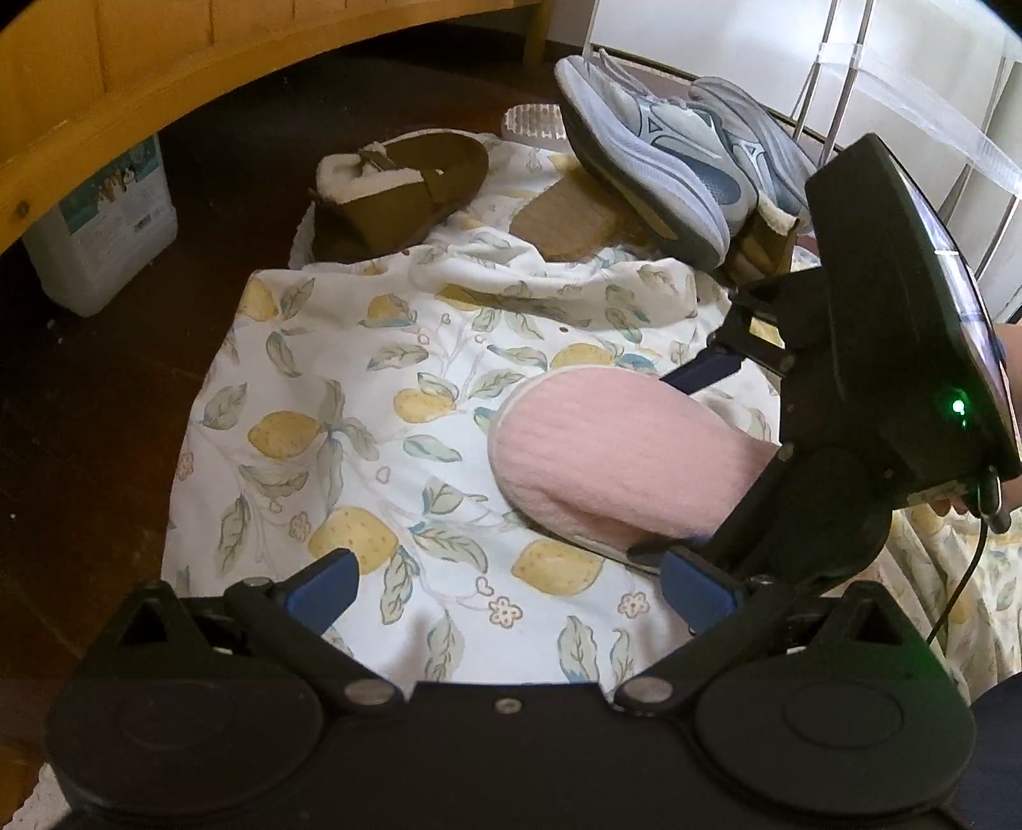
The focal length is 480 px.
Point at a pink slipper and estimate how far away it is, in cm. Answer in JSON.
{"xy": [612, 459], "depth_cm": 22.4}
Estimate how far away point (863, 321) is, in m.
0.080
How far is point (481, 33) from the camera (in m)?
0.849
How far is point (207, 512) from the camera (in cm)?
20.9
